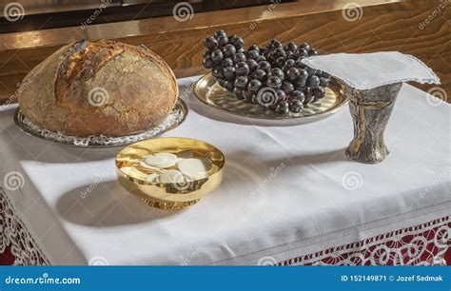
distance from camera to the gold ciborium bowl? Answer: 5.0 ft.
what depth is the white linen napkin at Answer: 5.5 ft.
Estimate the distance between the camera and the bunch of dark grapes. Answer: 6.0 ft.
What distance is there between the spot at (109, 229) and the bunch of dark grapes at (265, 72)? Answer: 1.5 ft.
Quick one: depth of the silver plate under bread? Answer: 5.7 ft.
